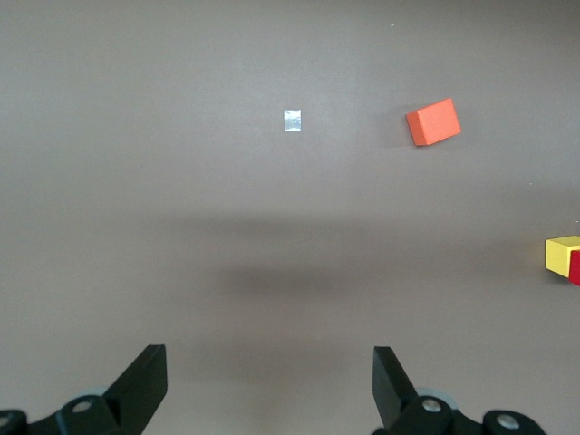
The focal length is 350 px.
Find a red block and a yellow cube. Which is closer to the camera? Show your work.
Red block: pixel (433, 122), depth: about 47.5 cm
Yellow cube: pixel (558, 248), depth: about 53.2 cm
Compare the depths: 47.5 < 53.2
Answer: red block
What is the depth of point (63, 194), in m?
0.535
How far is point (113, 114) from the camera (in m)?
0.514
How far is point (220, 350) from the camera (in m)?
0.585
